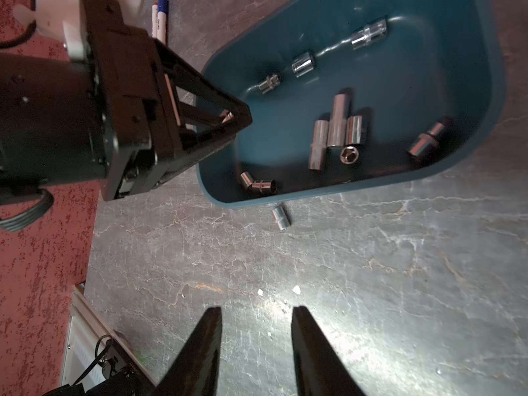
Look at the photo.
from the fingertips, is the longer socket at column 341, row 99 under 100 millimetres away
no
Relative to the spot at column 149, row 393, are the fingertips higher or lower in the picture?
higher
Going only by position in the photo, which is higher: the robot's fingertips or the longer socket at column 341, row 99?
the longer socket at column 341, row 99
